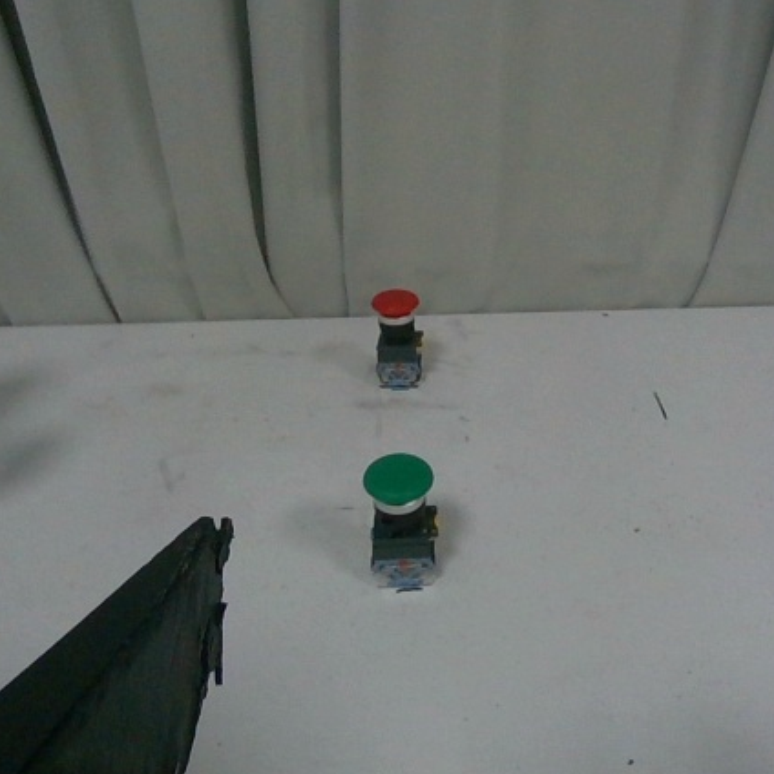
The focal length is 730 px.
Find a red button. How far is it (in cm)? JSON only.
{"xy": [393, 303], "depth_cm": 57.8}
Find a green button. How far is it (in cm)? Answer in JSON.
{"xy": [398, 477], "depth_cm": 39.2}
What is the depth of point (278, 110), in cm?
58.2
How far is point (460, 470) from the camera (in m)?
0.515
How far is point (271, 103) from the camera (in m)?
0.577
